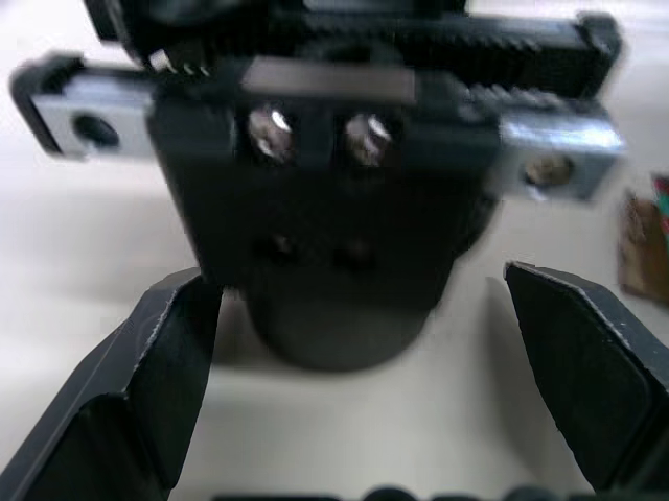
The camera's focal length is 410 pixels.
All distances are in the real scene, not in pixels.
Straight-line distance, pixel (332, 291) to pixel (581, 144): 3.8 cm.
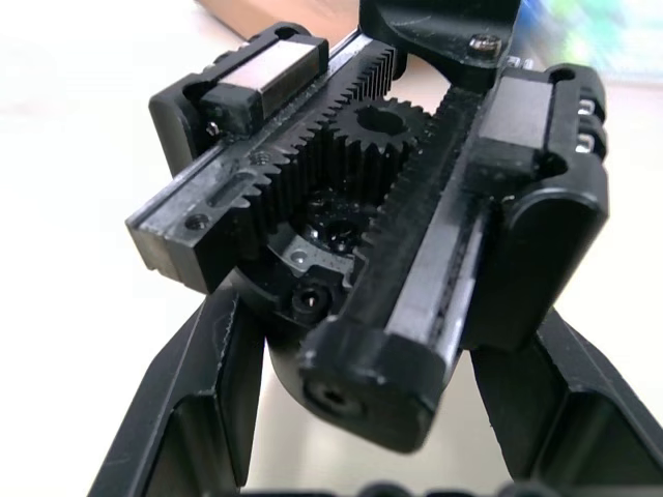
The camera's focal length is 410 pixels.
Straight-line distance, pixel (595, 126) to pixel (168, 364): 7.4 cm.
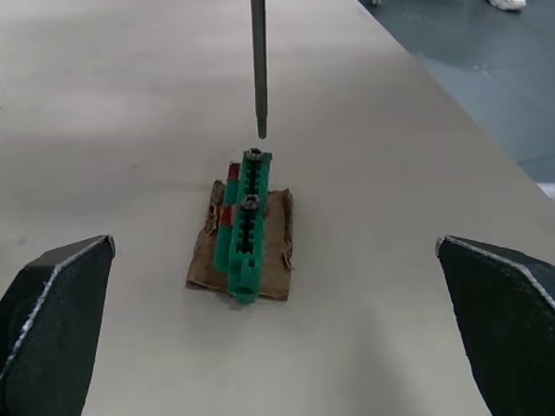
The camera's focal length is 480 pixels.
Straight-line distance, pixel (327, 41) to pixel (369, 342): 16.0 cm.
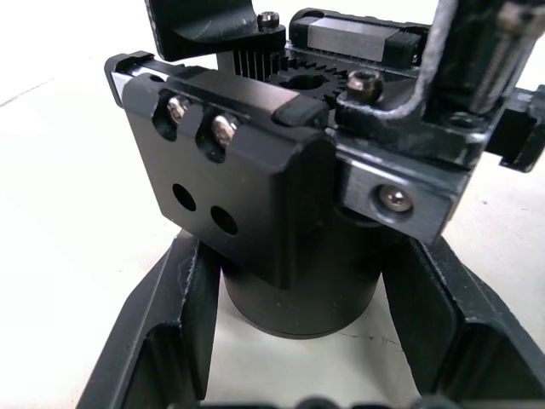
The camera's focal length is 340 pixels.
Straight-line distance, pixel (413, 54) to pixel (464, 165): 2.8 cm.
